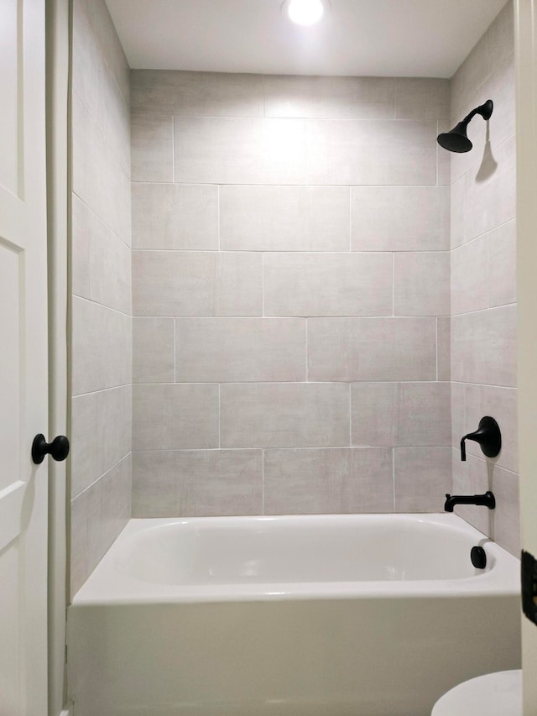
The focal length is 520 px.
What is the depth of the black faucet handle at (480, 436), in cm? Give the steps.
Endpoints: (487, 416), (487, 458)
Physical size ≈ 16.5 cm
Size in the image = 458 - 416 = 42 px
Distance = focal length × physical size / size in the image = 520 × 16.5 / 42 = 204.3 cm
